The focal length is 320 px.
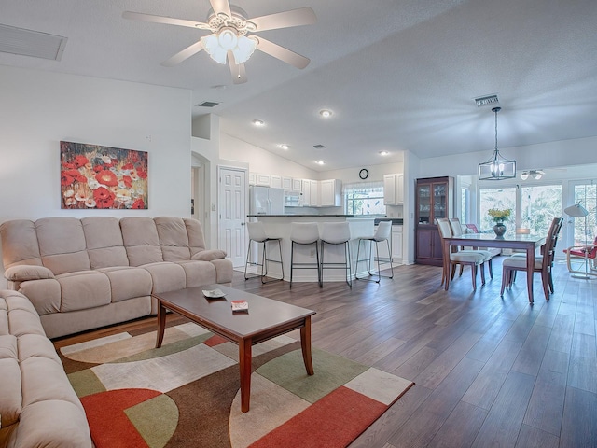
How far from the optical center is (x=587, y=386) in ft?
6.45

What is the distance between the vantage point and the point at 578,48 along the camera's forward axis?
333cm

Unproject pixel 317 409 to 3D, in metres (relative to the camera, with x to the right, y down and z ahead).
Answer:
(0.10, 1.01, 1.75)

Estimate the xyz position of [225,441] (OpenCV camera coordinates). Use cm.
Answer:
(-34, 101, 150)

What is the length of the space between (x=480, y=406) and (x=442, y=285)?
3237 mm

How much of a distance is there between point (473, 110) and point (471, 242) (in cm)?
208

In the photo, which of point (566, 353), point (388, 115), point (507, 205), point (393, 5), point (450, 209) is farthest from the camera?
point (507, 205)

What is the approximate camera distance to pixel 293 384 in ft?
6.61

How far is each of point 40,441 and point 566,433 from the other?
7.11 ft

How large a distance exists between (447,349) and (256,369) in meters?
1.49

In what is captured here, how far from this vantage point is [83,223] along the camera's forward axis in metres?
3.57

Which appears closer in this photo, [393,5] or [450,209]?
[393,5]

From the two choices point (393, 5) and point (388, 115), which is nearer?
point (393, 5)

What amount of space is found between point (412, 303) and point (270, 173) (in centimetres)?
480

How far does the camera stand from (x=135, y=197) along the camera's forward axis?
4250 mm

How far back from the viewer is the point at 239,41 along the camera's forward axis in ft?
7.30

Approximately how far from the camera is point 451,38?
343 centimetres

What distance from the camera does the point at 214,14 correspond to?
2080mm

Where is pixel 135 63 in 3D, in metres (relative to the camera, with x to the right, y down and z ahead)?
(-1.87, -1.85, 3.69)

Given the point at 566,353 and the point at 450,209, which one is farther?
the point at 450,209

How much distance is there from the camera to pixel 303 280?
202 inches

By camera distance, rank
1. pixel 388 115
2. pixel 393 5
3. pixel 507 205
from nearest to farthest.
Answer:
pixel 393 5 → pixel 388 115 → pixel 507 205

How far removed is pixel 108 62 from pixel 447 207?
6.22 metres
